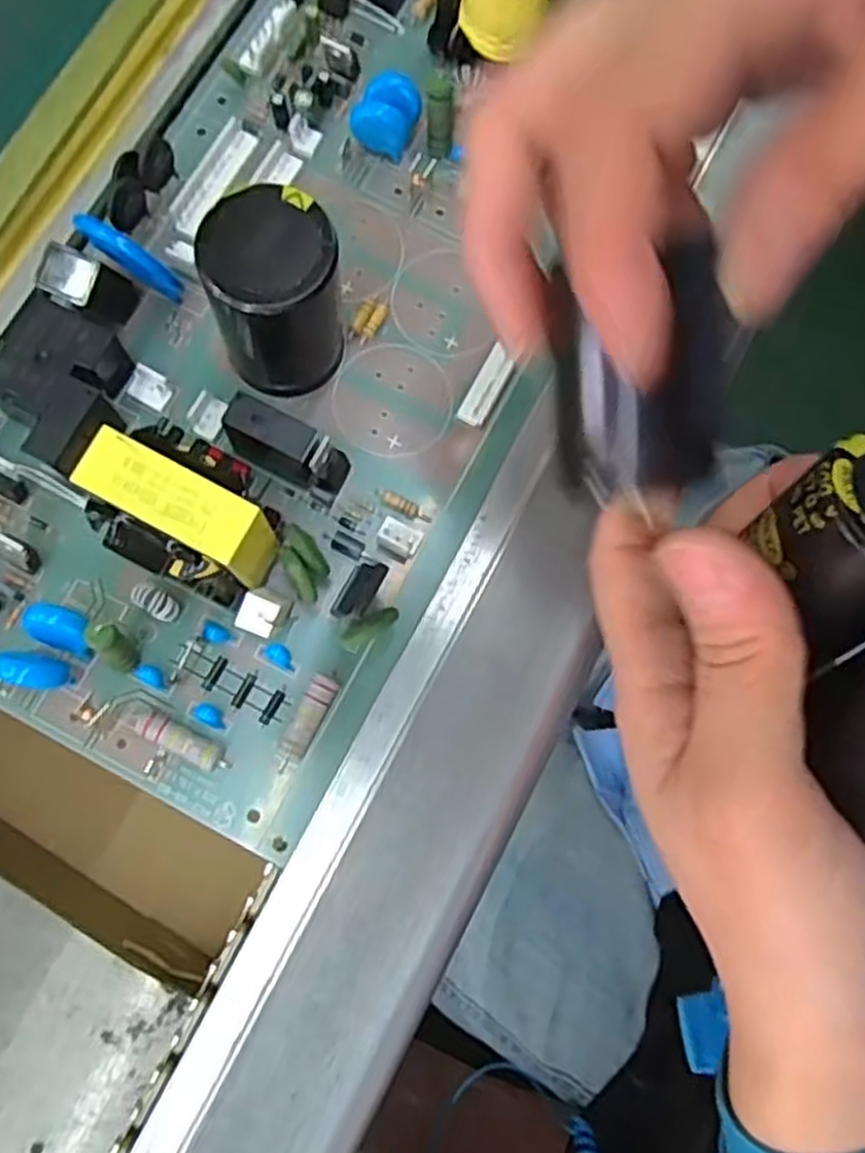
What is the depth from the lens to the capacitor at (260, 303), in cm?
21.9
